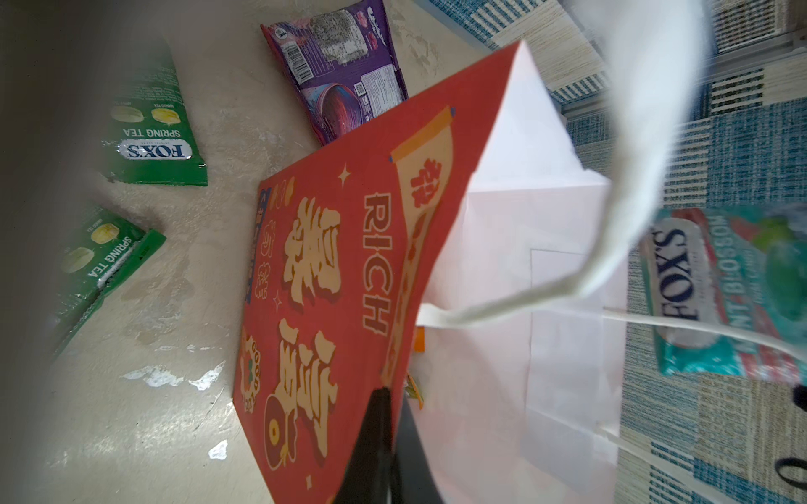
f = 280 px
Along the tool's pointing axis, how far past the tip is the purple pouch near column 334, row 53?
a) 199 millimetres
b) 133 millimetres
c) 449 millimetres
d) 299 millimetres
d
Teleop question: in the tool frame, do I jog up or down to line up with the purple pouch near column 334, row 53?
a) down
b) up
b
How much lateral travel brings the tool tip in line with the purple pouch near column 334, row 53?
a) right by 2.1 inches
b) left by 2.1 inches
b
